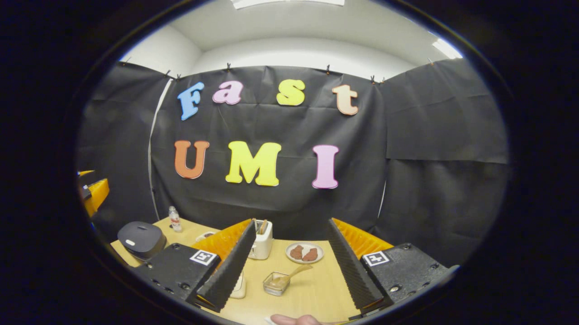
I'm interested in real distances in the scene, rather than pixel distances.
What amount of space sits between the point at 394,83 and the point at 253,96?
1.198 metres

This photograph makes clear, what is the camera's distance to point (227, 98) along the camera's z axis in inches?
37.74

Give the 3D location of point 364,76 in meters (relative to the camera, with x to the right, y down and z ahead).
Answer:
(0.702, -0.973, 1.040)

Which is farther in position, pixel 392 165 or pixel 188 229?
pixel 392 165

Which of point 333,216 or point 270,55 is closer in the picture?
point 333,216

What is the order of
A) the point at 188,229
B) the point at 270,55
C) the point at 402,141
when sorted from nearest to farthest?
the point at 188,229
the point at 402,141
the point at 270,55

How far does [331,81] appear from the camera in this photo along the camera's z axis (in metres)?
1.025

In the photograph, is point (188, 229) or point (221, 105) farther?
point (221, 105)

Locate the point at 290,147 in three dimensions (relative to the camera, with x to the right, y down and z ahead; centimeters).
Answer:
(-0.9, -13.1, 96.3)

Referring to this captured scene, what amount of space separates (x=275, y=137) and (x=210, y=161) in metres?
0.496

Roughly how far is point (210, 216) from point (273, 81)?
1287 millimetres

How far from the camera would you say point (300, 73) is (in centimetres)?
102.1

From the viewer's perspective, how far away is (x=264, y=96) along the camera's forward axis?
98.3 centimetres

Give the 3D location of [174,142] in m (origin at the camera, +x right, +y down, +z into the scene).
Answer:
(-0.921, -0.200, 0.865)

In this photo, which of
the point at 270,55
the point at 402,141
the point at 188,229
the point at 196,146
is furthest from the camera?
the point at 270,55

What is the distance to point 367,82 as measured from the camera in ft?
3.344

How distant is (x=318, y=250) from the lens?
25.48 inches

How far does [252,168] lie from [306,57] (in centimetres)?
129.0

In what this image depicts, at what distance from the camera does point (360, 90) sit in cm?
101.2

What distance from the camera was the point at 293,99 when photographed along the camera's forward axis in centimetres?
99.8

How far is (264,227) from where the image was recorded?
0.662 m

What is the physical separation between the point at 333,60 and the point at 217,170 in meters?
1.539

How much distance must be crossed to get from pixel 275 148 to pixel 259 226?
56.5 centimetres
